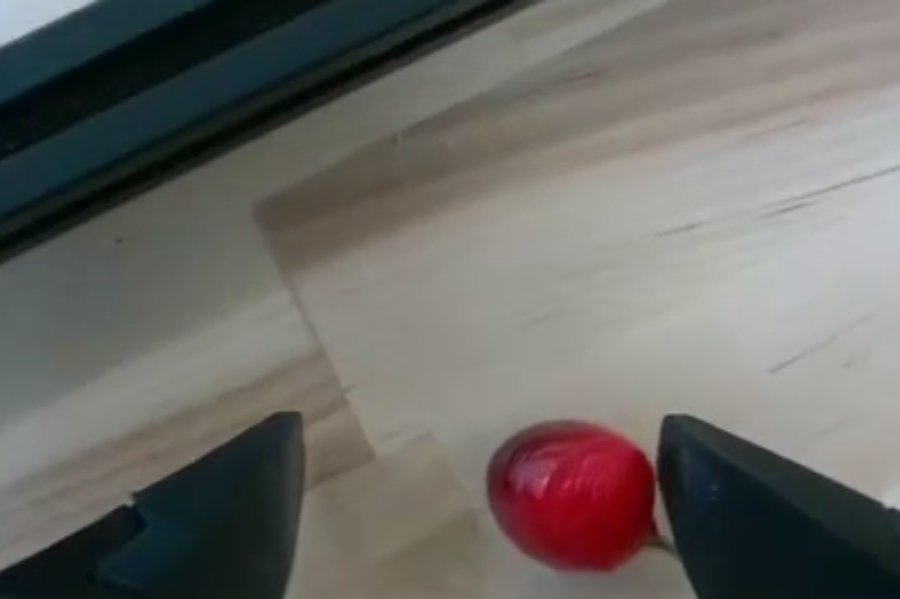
(1) Set the gripper width for the small red berry: how wide is it? In centimetres, please. Roughly is fine.
Solution: 2 centimetres
(2) From the camera, how far is the small red berry? In centimetres, please. Roughly is fine.
Solution: 10 centimetres
(3) What's the range from the camera to the black frame rail? In centimetres, please. Roughly is fine.
Solution: 10 centimetres
